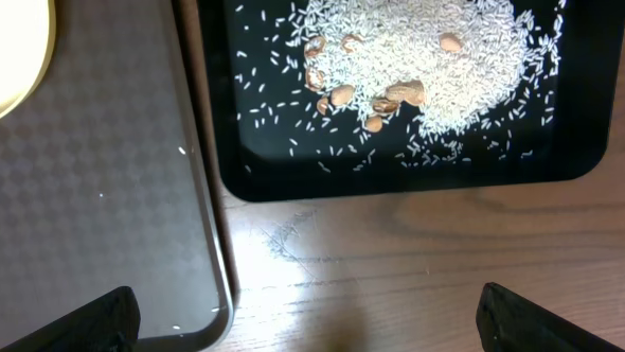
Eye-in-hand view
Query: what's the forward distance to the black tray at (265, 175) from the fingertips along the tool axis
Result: About 19 centimeters.
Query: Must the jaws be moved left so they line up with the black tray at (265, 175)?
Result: Yes.
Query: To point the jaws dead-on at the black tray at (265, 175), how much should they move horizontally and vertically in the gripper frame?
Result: Left: 3 centimeters, down: 4 centimeters.
